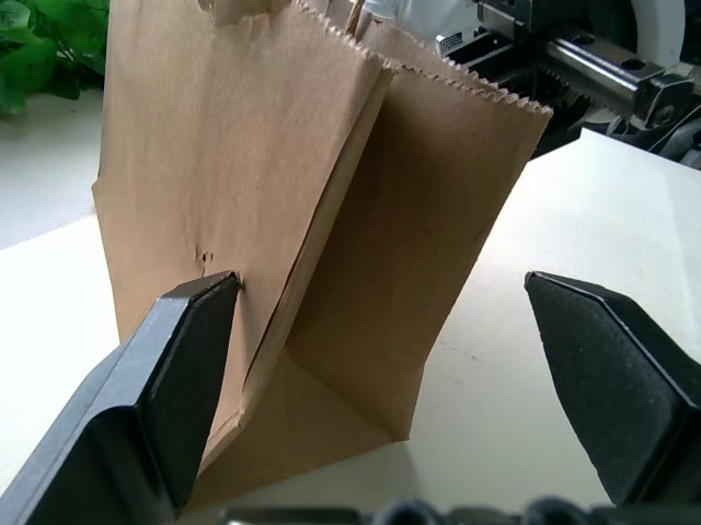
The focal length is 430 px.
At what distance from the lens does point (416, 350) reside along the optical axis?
0.409ft

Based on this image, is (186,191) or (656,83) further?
(186,191)

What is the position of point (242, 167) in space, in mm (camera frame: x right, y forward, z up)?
(-25, 103, 23)

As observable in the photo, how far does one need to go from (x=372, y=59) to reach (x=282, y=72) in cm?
3.0

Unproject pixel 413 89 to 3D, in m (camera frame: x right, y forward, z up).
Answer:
(0.013, 0.087, 0.035)

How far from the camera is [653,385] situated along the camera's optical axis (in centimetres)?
6.3

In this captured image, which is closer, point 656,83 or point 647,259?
point 656,83

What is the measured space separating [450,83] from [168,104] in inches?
3.84

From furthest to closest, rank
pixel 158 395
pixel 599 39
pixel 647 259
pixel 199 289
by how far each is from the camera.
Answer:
pixel 647 259 > pixel 599 39 > pixel 199 289 > pixel 158 395

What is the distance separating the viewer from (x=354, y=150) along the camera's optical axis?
0.08m

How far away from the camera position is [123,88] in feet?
0.58

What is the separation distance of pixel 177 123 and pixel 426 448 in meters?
0.14

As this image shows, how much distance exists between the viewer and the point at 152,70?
149 mm

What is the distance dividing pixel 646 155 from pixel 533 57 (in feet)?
1.69

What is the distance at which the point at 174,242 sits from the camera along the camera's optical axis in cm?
13.9

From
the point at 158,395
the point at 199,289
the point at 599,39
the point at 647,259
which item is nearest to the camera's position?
the point at 158,395

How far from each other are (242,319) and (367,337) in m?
0.04

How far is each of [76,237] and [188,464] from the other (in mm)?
202

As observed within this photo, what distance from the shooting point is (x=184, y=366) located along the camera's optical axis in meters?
0.07

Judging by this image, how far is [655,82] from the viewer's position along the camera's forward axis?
0.10 m

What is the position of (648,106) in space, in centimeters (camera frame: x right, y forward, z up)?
(7.2, 10.3, 3.8)

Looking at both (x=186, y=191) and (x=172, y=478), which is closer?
(x=172, y=478)

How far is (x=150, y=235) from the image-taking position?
16.1cm
